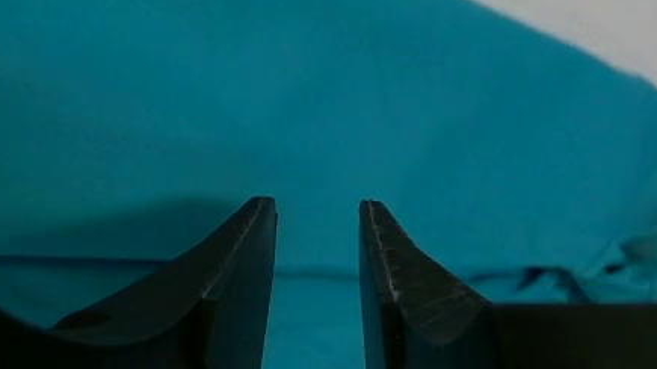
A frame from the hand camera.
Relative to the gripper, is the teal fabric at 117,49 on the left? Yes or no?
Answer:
Yes
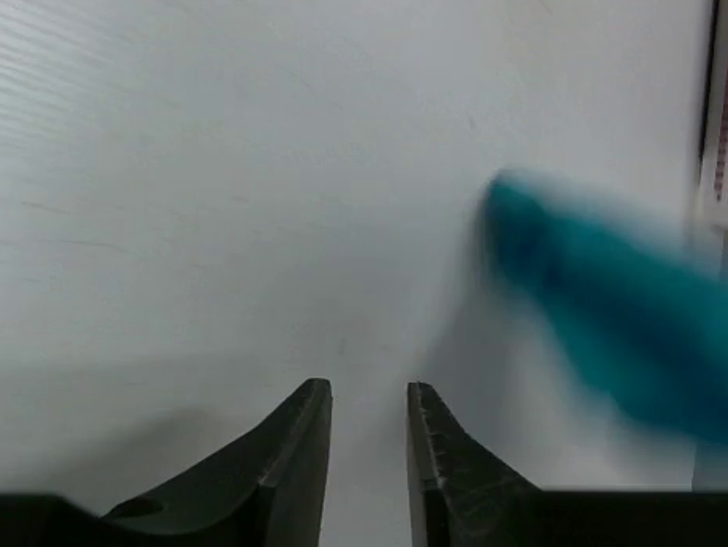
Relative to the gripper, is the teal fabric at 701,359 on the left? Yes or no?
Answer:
No
